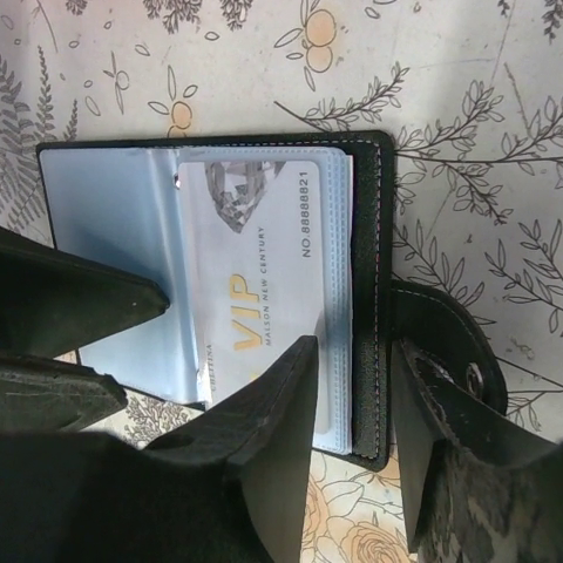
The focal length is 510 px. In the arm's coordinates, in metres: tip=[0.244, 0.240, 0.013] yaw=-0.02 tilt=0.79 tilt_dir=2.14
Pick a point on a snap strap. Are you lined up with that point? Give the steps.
Snap strap: at (442, 340)
Where the gripper would land if lowered straight down: (356, 348)
Error right in the picture: about 0.026 m
Error up in the picture: about 0.006 m
Picture right, in the arm's axes = (cos(yaw), sin(yaw)) = (cos(-0.02), sin(-0.02)) = (1.000, -0.020)
Picture up, in the arm's axes = (-sin(yaw), cos(yaw)) = (0.020, 1.000)
Move = error right * picture right + error up * picture up = 0.026 * (1.000, -0.020) + 0.006 * (0.020, 1.000) = (0.026, 0.005) m
Target = tip + move = (0.244, 0.240) + (0.026, 0.005) = (0.270, 0.245) m
Length of the move = sqrt(0.026^2 + 0.005^2) = 0.026 m
Lined up (within 0.02 m)? 0.026 >= 0.02, so no
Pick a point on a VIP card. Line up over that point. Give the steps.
VIP card: at (258, 246)
Where the gripper would land if lowered straight down: (356, 348)
Error right in the picture: about -0.034 m
Error up in the picture: about 0.028 m
Picture right, in the arm's axes = (cos(yaw), sin(yaw)) = (cos(-0.02), sin(-0.02)) = (1.000, -0.020)
Picture up, in the arm's axes = (-sin(yaw), cos(yaw)) = (0.020, 1.000)
Move = error right * picture right + error up * picture up = -0.034 * (1.000, -0.020) + 0.028 * (0.020, 1.000) = (-0.033, 0.029) m
Target = tip + move = (0.244, 0.240) + (-0.033, 0.029) = (0.211, 0.269) m
Length of the move = sqrt((-0.033)^2 + 0.029^2) = 0.044 m
Lined up before the move (within 0.02 m)? 0.044 >= 0.02, so no
